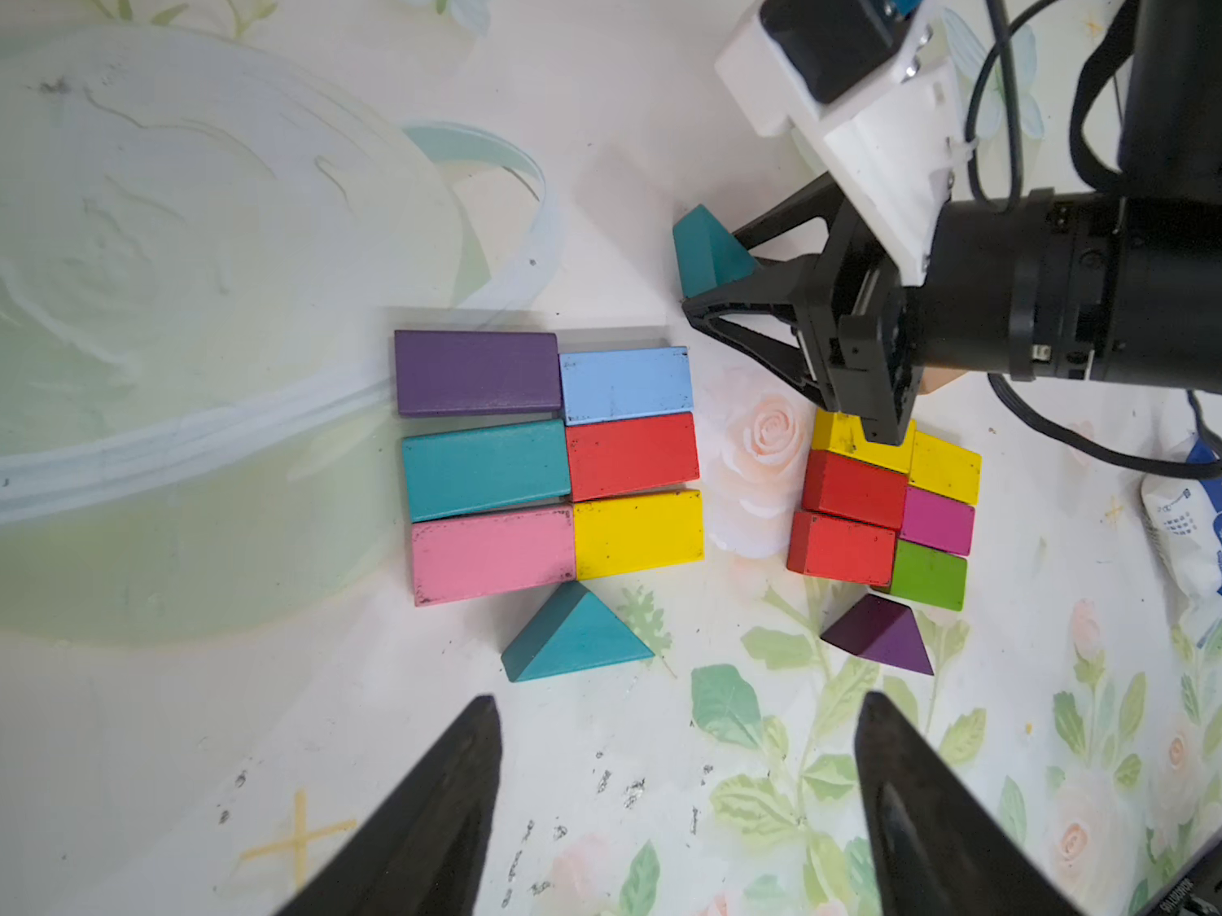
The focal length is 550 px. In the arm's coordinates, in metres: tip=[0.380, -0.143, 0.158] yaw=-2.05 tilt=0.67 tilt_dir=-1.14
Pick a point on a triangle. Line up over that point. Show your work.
Triangle: at (574, 636)
Going straight down, the gripper lands at: (537, 570)
Gap right in the image ≈ 0.012 m
Gap up in the image ≈ -0.022 m
Image right, in the arm's axes = (cos(yaw), sin(yaw)) = (cos(-2.05), sin(-2.05)) = (-0.461, -0.887)
Image up, in the arm's axes = (-sin(yaw), cos(yaw)) = (0.887, -0.461)
Move = gap right · image right + gap up · image up = 0.012 · (-0.461, -0.887) + (-0.022) · (0.887, -0.461) = (-0.025, -0.001) m
Goal = tip + move = (0.380, -0.143) + (-0.025, -0.001) = (0.355, -0.144) m
Length of the move = √((-0.025)² + (-0.001)²) = 0.025 m
Lined up before the move (within 0.02 m)? 0.025 ≥ 0.02, so no
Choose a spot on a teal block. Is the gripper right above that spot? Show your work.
Teal block: at (476, 470)
Going straight down, the gripper lands at: (537, 570)
Gap right in the image ≈ -0.024 m
Gap up in the image ≈ 0.037 m
Image right, in the arm's axes = (cos(yaw), sin(yaw)) = (cos(-2.05), sin(-2.05)) = (-0.461, -0.887)
Image up, in the arm's axes = (-sin(yaw), cos(yaw)) = (0.887, -0.461)
Move = gap right · image right + gap up · image up = -0.024 · (-0.461, -0.887) + 0.037 · (0.887, -0.461) = (0.044, 0.004) m
Goal = tip + move = (0.380, -0.143) + (0.044, 0.004) = (0.424, -0.139) m
Length of the move = √(0.044² + 0.004²) = 0.044 m
Lined up (within 0.02 m)? 0.044 ≥ 0.02, so no
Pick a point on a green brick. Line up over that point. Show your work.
Green brick: at (926, 571)
Going straight down, the gripper lands at: (537, 570)
Gap right in the image ≈ 0.220 m
Gap up in the image ≈ -0.023 m
Image right, in the arm's axes = (cos(yaw), sin(yaw)) = (cos(-2.05), sin(-2.05)) = (-0.461, -0.887)
Image up, in the arm's axes = (-sin(yaw), cos(yaw)) = (0.887, -0.461)
Move = gap right · image right + gap up · image up = 0.220 · (-0.461, -0.887) + (-0.023) · (0.887, -0.461) = (-0.122, -0.185) m
Goal = tip + move = (0.380, -0.143) + (-0.122, -0.185) = (0.258, -0.328) m
Length of the move = √((-0.122)² + (-0.185)²) = 0.222 m
Lined up before the move (within 0.02 m)? 0.222 ≥ 0.02, so no
